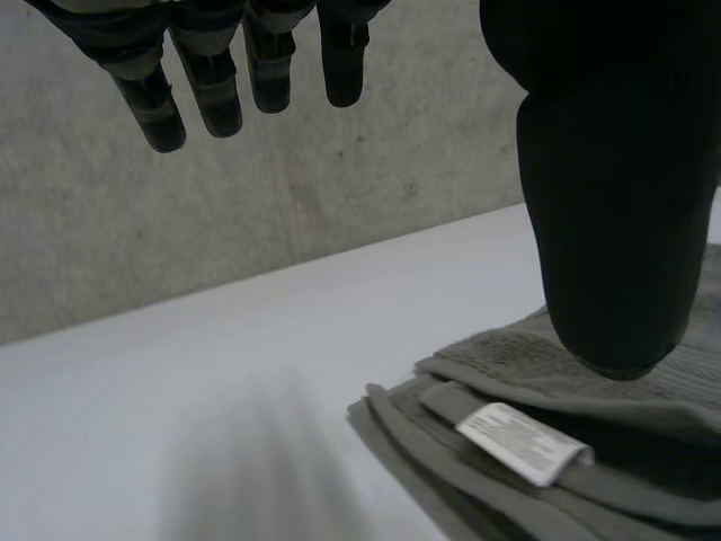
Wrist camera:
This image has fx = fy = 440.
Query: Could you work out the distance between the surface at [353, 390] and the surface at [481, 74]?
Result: 63.2 cm
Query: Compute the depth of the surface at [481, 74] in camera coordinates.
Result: 74.7 cm
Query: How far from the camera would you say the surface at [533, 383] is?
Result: 30.0 cm
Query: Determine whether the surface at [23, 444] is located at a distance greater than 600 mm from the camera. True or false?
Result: false
